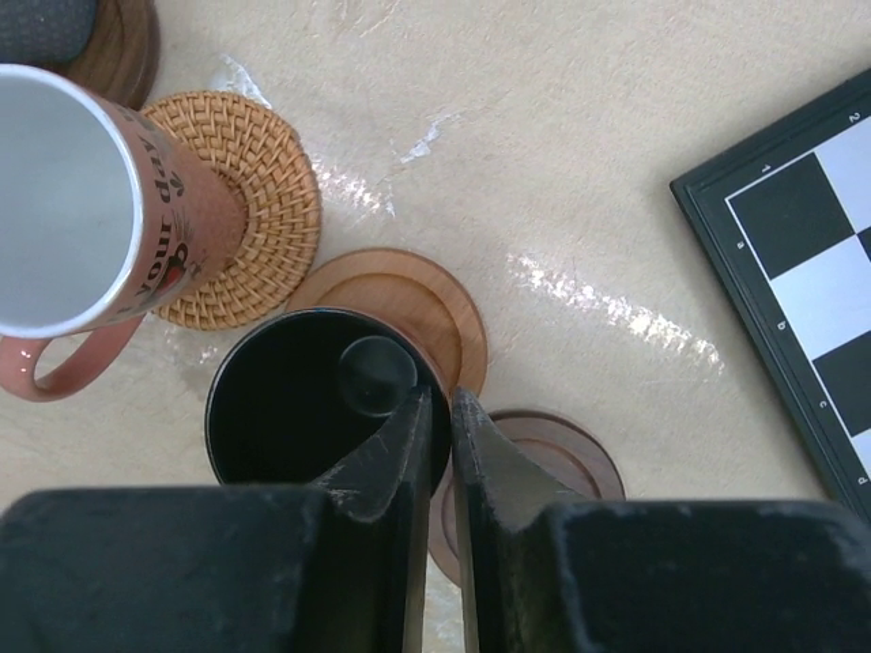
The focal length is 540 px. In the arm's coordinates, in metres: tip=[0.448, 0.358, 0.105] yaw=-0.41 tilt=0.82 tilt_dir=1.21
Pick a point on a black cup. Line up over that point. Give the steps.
Black cup: pixel (313, 381)
Going straight down, the gripper lands at: (441, 399)
Error right in the image: about -0.050 m
Error up in the image: about -0.002 m
Image right, in the arm's axes = (cos(yaw), sin(yaw)) = (cos(-0.41), sin(-0.41)) = (0.917, -0.399)
Image up, in the arm's axes = (-sin(yaw), cos(yaw)) = (0.399, 0.917)
Move = error right * image right + error up * image up = -0.050 * (0.917, -0.399) + (-0.002) * (0.399, 0.917) = (-0.047, 0.018) m
Target = tip + move = (0.448, 0.358) + (-0.047, 0.018) = (0.401, 0.376) m
Length of the move = sqrt((-0.047)^2 + 0.018^2) = 0.050 m
Lined up before moving (within 0.02 m)? 0.050 >= 0.02, so no
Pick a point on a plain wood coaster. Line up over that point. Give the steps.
Plain wood coaster: pixel (398, 286)
Going straight down, the gripper lands at: (441, 399)
Error right in the image: about -0.023 m
Error up in the image: about 0.033 m
Image right, in the arm's axes = (cos(yaw), sin(yaw)) = (cos(-0.41), sin(-0.41)) = (0.917, -0.399)
Image up, in the arm's axes = (-sin(yaw), cos(yaw)) = (0.399, 0.917)
Move = error right * image right + error up * image up = -0.023 * (0.917, -0.399) + 0.033 * (0.399, 0.917) = (-0.008, 0.039) m
Target = tip + move = (0.448, 0.358) + (-0.008, 0.039) = (0.440, 0.397) m
Length of the move = sqrt((-0.008)^2 + 0.039^2) = 0.040 m
Lined up before moving (within 0.02 m)? 0.040 >= 0.02, so no
